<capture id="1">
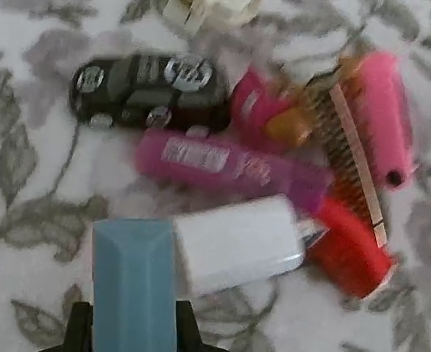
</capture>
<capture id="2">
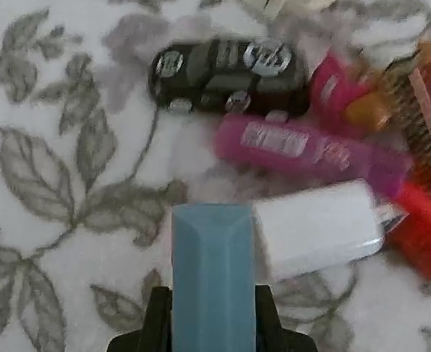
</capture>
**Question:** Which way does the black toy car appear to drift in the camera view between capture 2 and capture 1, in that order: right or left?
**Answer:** left

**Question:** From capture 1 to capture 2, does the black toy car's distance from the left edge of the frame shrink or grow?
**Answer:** grow

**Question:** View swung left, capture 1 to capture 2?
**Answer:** yes

